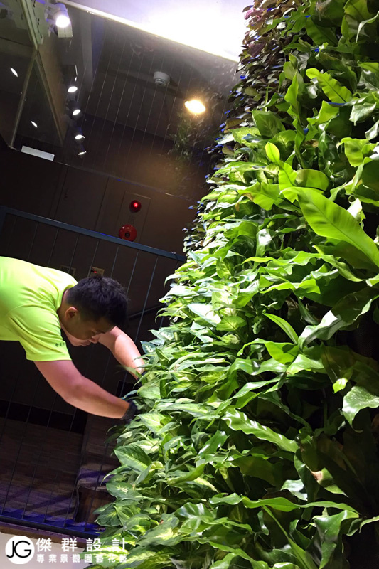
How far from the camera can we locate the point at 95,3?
3.71 meters

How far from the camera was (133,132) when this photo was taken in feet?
13.1

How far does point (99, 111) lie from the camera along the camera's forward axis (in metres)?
3.87

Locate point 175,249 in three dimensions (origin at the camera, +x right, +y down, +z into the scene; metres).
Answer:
(-0.12, -0.30, 4.09)

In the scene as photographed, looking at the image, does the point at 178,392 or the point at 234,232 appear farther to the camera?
the point at 178,392

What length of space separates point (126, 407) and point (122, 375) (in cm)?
117

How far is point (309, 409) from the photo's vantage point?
79cm

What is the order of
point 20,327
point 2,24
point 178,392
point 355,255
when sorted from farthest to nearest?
1. point 2,24
2. point 20,327
3. point 178,392
4. point 355,255

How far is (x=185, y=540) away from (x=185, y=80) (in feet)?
12.4

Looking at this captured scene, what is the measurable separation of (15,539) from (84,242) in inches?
90.3

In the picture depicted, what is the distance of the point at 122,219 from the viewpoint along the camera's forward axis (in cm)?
402

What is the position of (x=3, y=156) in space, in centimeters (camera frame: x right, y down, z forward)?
(-144, -99, 376)

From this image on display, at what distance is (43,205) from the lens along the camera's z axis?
3.99 m

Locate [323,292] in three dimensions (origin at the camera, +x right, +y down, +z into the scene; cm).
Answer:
(19, 1, 68)

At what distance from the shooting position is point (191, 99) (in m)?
4.00

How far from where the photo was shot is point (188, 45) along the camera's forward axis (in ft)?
12.8

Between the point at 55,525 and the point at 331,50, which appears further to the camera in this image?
the point at 55,525

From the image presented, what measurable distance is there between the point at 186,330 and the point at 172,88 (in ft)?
10.3

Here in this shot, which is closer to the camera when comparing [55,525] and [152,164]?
[55,525]

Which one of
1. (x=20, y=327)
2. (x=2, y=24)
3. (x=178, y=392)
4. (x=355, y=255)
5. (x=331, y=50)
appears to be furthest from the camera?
(x=2, y=24)

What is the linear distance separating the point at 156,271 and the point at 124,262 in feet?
1.10

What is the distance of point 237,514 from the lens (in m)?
0.77

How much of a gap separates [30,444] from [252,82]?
8.24ft
